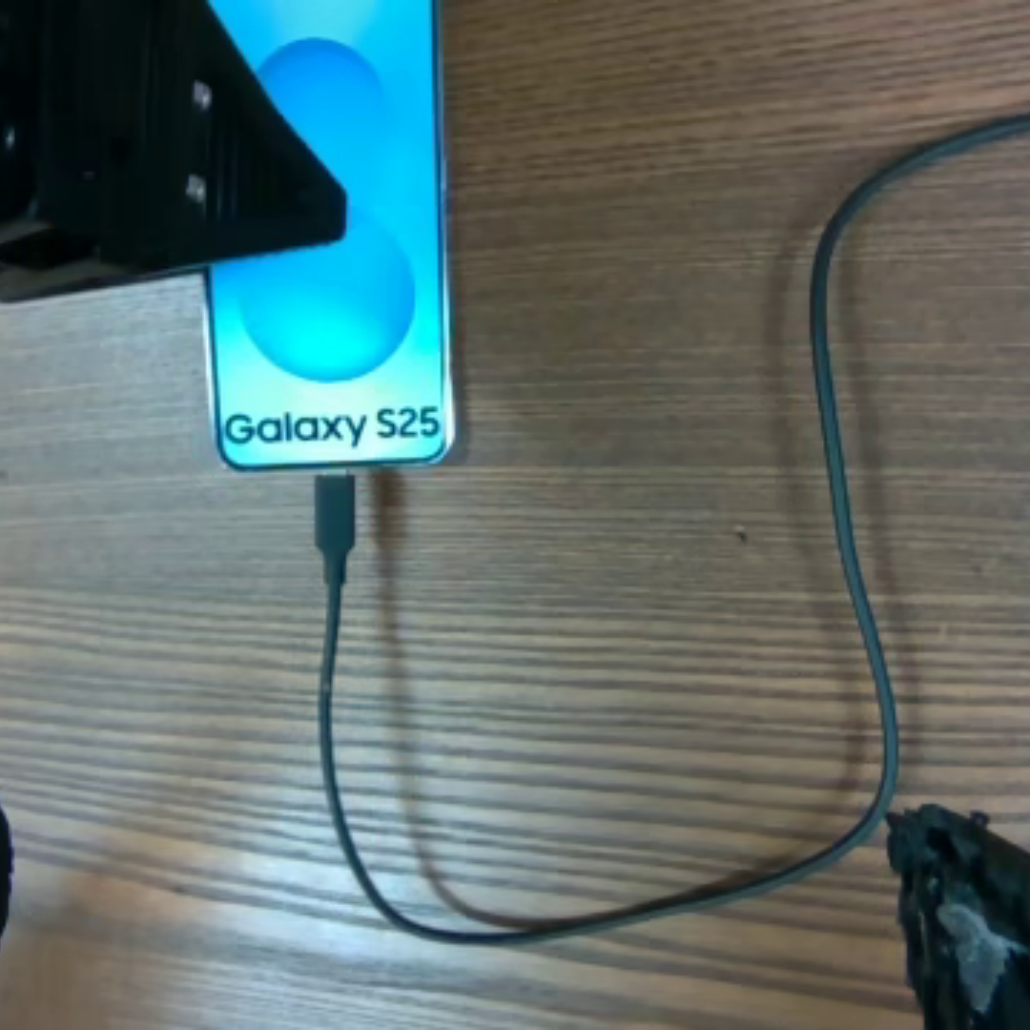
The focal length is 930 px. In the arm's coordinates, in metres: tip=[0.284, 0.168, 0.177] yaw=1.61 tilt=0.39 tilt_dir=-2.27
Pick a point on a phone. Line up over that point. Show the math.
Phone: pixel (330, 347)
Spot straight below the gripper: (650, 530)
Gap right in the picture ≈ -0.092 m
Gap up in the picture ≈ 0.053 m
Picture right, in the arm's axes = (cos(yaw), sin(yaw)) = (cos(1.61), sin(1.61)) = (-0.039, 0.999)
Picture up, in the arm's axes = (-sin(yaw), cos(yaw)) = (-0.999, -0.039)
Move = gap right · picture right + gap up · picture up = -0.092 · (-0.039, 0.999) + 0.053 · (-0.999, -0.039) = (-0.049, -0.094) m
New position = tip + move = (0.284, 0.168) + (-0.049, -0.094) = (0.235, 0.074) m
Distance to move = √((-0.049)² + (-0.094)²) = 0.106 m
Lined up before moving (within 0.02 m)? 0.106 ≥ 0.02, so no
